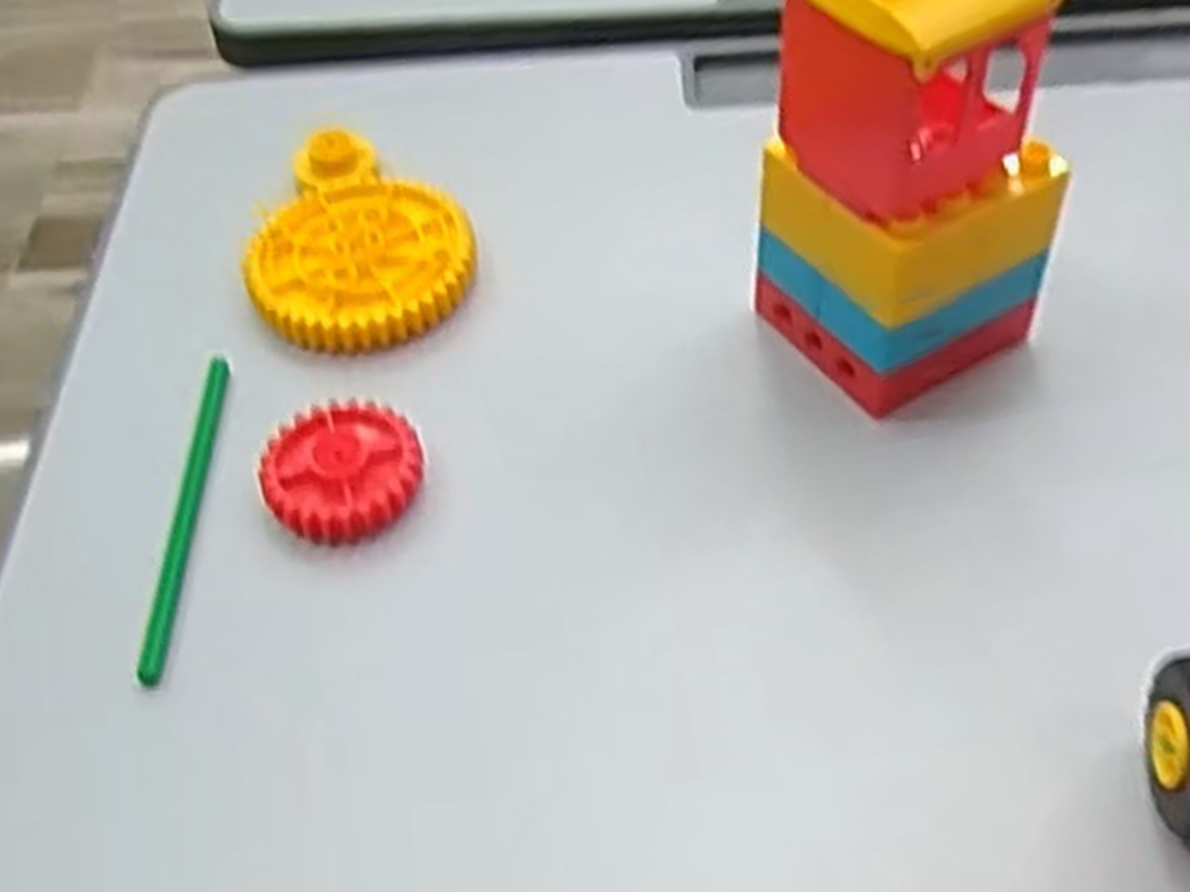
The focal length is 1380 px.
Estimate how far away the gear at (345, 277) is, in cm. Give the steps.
Edges: (241, 266), (476, 266)
Actual size ≈ 8.4 cm
Apparent size = 476 - 241 = 235 px
Depth = focal length × actual size / apparent size = 1380 × 8.4 / 235 = 49.3 cm
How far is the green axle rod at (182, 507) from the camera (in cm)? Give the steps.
Edges: (222, 356), (144, 688)
Actual size ≈ 10.7 cm
Apparent size = √((222 - 144)² + (688 - 356)²) = 341 px
Depth = focal length × actual size / apparent size = 1380 × 10.7 / 341 = 43.3 cm
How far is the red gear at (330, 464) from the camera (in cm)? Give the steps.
Edges: (256, 472), (424, 472)
Actual size ≈ 5.3 cm
Apparent size = 424 - 256 = 168 px
Depth = focal length × actual size / apparent size = 1380 × 5.3 / 168 = 43.5 cm
